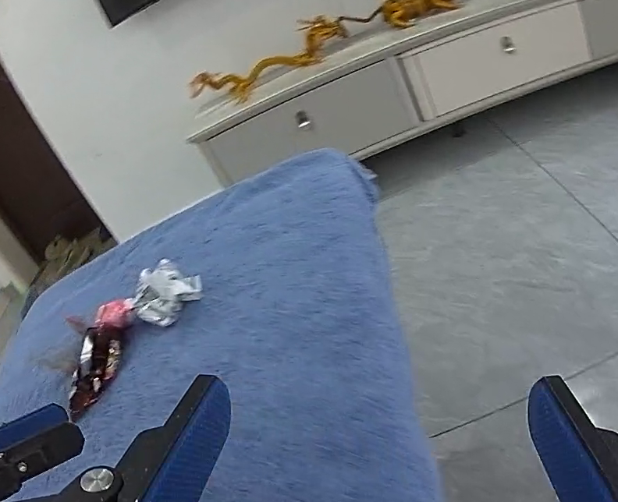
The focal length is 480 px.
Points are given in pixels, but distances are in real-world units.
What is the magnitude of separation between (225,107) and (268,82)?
0.15m

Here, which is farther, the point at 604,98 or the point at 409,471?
the point at 604,98

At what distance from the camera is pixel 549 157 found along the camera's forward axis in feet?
4.01

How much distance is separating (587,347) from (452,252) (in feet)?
1.41

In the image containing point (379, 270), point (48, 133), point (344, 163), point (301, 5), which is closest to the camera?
point (379, 270)

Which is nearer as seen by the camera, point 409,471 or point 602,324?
point 409,471

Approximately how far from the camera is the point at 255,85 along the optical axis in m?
1.45

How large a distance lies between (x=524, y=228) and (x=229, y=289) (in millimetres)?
823

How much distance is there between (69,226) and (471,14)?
233.4 cm

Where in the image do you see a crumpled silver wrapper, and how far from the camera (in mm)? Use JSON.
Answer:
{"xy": [165, 296], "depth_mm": 475}

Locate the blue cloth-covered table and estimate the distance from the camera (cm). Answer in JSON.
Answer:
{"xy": [293, 339], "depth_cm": 37.9}

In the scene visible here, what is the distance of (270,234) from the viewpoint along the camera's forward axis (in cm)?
52.8

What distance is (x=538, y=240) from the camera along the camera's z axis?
1.00m

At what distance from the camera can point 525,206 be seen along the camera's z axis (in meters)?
1.11

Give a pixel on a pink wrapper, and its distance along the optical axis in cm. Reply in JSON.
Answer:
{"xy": [111, 317], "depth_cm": 49.6}

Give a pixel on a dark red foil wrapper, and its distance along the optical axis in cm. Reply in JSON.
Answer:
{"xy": [94, 366], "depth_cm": 45.0}

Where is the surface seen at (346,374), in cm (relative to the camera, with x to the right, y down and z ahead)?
(2.5, 8.6, 32.7)

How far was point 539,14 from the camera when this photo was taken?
1188 millimetres

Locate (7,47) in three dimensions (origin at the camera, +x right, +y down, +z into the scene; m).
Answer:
(-1.152, -0.743, 1.412)

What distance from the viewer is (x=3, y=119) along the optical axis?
2.15 m

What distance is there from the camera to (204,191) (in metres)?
1.79
